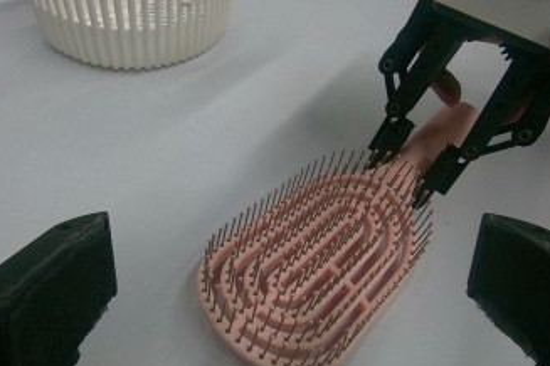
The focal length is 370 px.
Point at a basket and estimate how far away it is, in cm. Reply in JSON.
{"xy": [118, 34], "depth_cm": 23.1}
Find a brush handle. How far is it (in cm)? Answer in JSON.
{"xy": [446, 130], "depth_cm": 21.9}
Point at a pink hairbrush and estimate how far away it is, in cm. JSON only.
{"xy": [310, 261], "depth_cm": 16.7}
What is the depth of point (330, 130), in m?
0.253
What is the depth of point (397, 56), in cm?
18.3
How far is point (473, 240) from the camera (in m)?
0.207
